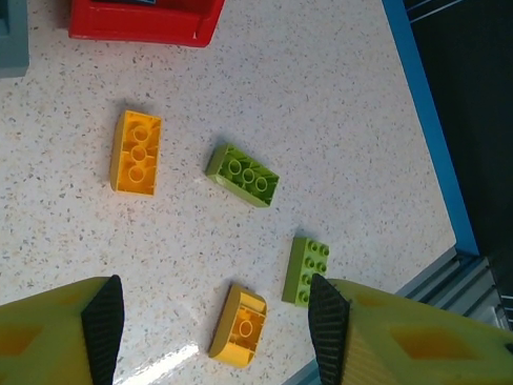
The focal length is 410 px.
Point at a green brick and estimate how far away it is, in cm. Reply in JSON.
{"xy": [233, 169], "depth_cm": 36.8}
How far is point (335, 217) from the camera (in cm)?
44.9
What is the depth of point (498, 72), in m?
0.53
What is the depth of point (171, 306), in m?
0.33
